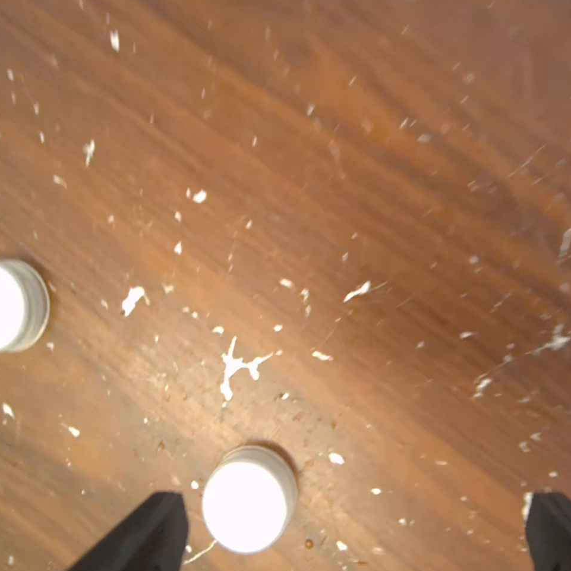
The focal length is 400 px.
Query: What depth does the camera see the white bottle cap at (250, 488) at? I need it in centimetres.
Result: Close to 17.5 cm.
Query: Tell me whether the white bottle cap at (250, 488) sits left of the fingers. (yes/no)
Result: Yes
